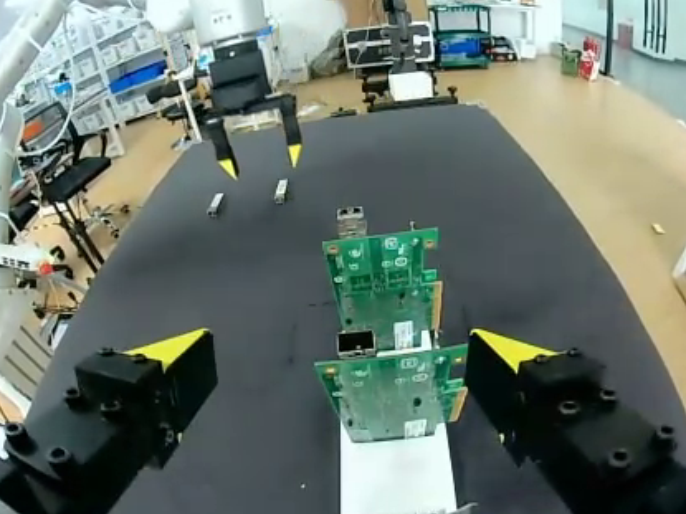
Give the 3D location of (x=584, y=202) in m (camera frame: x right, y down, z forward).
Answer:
(1.210, -0.238, 1.435)

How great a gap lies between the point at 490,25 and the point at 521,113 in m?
1.620

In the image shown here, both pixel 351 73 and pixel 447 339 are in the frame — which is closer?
pixel 447 339

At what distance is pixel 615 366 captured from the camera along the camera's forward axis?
9.04 inches

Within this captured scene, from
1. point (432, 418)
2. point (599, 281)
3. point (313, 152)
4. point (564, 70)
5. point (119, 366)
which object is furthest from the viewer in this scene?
point (564, 70)

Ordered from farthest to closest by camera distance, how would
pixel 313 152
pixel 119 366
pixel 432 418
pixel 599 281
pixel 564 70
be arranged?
pixel 564 70
pixel 313 152
pixel 599 281
pixel 432 418
pixel 119 366

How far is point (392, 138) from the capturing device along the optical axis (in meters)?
0.596

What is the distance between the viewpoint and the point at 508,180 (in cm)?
45.2

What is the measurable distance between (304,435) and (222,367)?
10.7 centimetres

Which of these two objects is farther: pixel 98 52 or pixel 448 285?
pixel 98 52

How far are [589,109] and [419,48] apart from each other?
160.9 cm

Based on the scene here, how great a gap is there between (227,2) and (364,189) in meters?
0.317

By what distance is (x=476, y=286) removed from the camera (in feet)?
1.095

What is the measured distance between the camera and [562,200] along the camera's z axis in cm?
39.9

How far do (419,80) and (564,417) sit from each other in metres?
2.357

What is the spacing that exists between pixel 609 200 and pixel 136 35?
14.558ft

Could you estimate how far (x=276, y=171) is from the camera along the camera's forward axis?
0.570 meters

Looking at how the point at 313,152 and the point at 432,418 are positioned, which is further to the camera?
the point at 313,152

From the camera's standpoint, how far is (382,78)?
7.974 feet

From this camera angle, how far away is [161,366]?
0.073m

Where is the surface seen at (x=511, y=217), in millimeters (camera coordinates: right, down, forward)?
(210, -45, 398)

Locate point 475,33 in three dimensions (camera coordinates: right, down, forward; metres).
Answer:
(1.397, -2.311, 2.926)

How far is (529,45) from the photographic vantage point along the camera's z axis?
10.147ft
